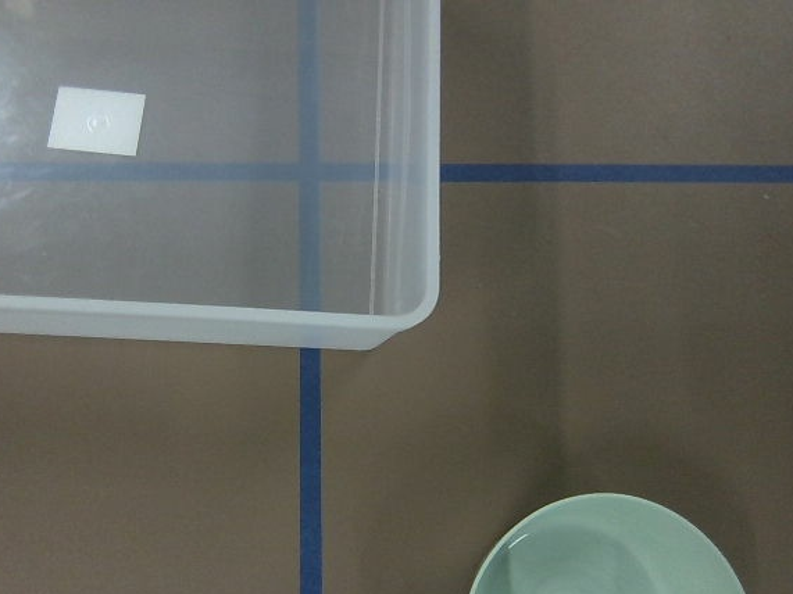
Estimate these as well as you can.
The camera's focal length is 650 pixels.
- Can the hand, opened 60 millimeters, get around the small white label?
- Yep
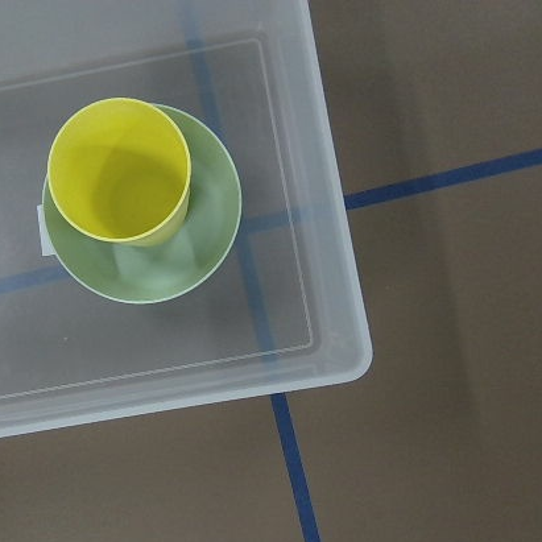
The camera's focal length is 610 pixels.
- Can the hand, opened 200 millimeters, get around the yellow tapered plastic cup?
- Yep
